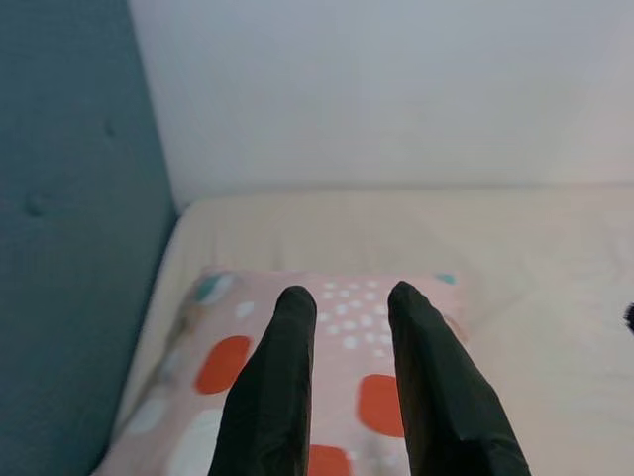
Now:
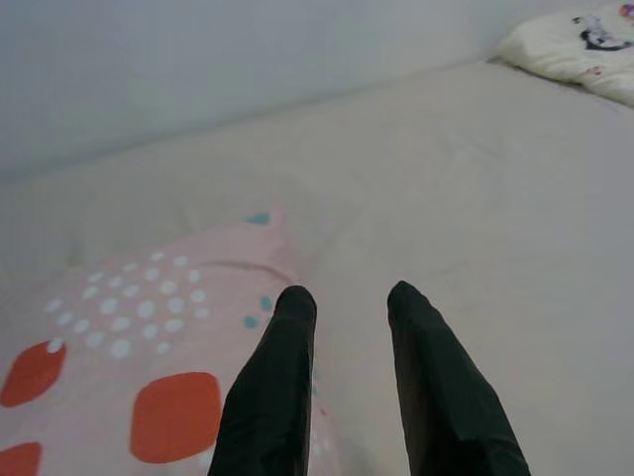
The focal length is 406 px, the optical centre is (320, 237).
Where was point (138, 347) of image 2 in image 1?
[361, 346]
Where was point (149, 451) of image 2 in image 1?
[369, 421]
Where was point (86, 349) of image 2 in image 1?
[326, 334]
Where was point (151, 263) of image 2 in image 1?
[369, 287]
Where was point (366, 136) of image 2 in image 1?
[532, 231]
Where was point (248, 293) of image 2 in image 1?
hidden
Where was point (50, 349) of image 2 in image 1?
hidden
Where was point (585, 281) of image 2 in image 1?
out of view
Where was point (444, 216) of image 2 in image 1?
[606, 327]
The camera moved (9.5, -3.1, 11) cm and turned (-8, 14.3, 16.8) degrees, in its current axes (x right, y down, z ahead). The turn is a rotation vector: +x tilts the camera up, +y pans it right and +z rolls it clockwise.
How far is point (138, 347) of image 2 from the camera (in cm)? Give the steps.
Match in image 1: (361, 346)
Lens distortion: small
Without the rotation = (361, 346) rotated by (8, -14.3, -16.8) degrees = (282, 286)
Shift in x = 282 - 138 = 144 px
Pixels from centre = 282 - 320 = -38 px
Depth = (focal length × move right - pixels from centre × move ahead) / shift = (406 × 9.5 - (-38) × 11) / 144 = (3857 - (-418)) / 144 = 4275 / 144 = 29.7 cm
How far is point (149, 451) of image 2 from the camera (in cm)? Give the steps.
Match in image 1: (369, 421)
Lens distortion: small
Without the rotation = (369, 421) rotated by (8, -14.3, -16.8) degrees = (309, 349)
Shift in x = 309 - 149 = 160 px
Pixels from centre = 309 - 320 = -11 px
Depth = (focal length × move right - pixels from centre × move ahead) / shift = (406 × 9.5 - (-11) × 11) / 160 = (3857 - (-121)) / 160 = 3978 / 160 = 24.9 cm
